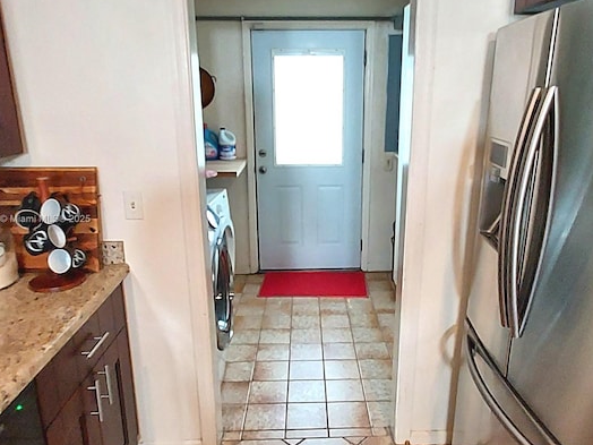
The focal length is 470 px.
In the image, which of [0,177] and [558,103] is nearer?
[558,103]

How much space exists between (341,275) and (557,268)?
295cm

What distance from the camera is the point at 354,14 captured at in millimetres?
3609

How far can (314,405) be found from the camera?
94.4 inches

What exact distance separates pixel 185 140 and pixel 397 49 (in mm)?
2444

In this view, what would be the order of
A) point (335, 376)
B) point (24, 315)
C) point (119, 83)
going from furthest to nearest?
point (335, 376) → point (119, 83) → point (24, 315)

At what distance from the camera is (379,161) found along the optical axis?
12.7 feet

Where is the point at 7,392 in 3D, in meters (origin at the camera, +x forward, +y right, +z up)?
(1.08, -0.65, -0.38)

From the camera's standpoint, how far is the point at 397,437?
211cm

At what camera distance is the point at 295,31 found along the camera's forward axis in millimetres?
3641

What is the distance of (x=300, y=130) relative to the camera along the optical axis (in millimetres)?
3869

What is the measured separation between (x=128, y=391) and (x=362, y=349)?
1.46 meters

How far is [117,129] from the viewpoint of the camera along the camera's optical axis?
1.73 meters

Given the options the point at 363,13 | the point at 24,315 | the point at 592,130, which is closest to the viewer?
the point at 592,130

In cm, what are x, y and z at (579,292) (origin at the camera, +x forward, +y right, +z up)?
(106, 64, -16)

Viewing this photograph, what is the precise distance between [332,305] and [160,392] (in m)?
1.71

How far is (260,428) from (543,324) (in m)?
1.50

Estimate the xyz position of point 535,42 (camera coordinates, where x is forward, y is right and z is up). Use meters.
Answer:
(1.24, 0.64, 0.48)

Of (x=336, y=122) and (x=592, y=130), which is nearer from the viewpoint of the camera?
(x=592, y=130)

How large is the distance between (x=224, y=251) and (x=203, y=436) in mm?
1098

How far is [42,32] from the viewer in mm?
1640

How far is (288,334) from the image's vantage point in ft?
10.2

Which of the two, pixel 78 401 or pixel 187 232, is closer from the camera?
pixel 78 401
